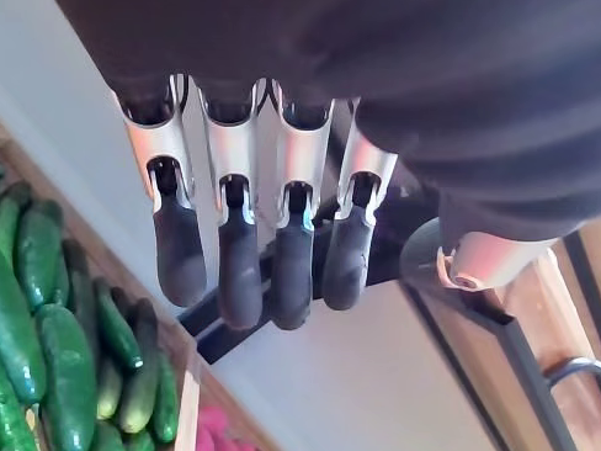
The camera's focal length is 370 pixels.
Operator: Of the spot at pixel 351,219 and the spot at pixel 227,99, which is a longer way from the camera?
(A) the spot at pixel 351,219 (B) the spot at pixel 227,99
Robot: A
Operator: Which one is closer up, the spot at pixel 26,251 or the spot at pixel 17,164?
(A) the spot at pixel 26,251 (B) the spot at pixel 17,164
Robot: A
Operator: Tell me the distance between the camera and the spot at pixel 166,0.
(A) 7cm (B) 10cm (C) 16cm
Robot: A
Operator: What is the direct line distance between the spot at pixel 166,0 and the spot at pixel 227,99?
(A) 2cm (B) 4cm (C) 1cm
Robot: B
